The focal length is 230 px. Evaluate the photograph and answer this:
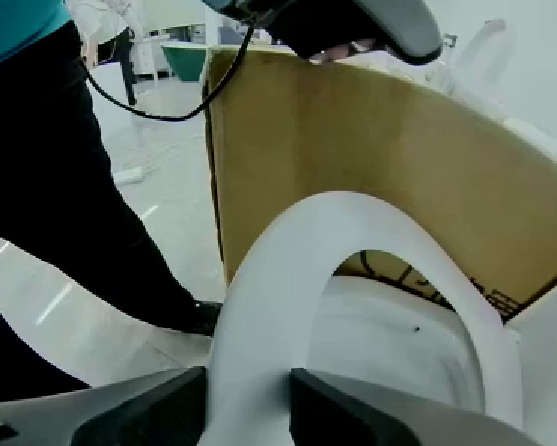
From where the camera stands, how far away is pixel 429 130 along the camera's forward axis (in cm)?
21.6

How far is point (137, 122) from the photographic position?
1877 mm

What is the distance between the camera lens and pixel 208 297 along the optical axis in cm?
70.1

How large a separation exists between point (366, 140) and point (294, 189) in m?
0.116

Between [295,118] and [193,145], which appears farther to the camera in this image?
[193,145]

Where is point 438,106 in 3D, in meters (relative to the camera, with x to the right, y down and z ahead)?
(0.161, -0.119, 0.199)

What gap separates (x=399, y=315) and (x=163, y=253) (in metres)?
0.816

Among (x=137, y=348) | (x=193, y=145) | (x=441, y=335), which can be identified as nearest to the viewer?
(x=441, y=335)

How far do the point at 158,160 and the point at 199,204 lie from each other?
59.1cm

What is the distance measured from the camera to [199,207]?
104.5 cm

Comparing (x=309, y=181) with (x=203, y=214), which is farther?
(x=203, y=214)

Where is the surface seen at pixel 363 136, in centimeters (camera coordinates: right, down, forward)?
(9.6, -9.8, 24.9)

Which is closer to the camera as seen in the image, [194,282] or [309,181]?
[309,181]

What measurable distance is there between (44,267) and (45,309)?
0.784 ft

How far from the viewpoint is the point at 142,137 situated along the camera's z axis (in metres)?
1.613

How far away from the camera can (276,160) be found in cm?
30.8

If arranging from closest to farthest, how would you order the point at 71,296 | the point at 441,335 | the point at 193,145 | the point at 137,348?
the point at 441,335
the point at 137,348
the point at 71,296
the point at 193,145

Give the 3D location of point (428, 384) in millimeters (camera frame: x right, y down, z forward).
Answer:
(265, 260, 295)

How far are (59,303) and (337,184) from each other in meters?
0.996

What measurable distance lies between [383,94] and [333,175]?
0.365 ft

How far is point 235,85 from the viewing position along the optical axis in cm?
26.2

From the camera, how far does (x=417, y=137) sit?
0.742 ft

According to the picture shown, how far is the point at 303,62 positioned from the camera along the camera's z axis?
0.223 meters
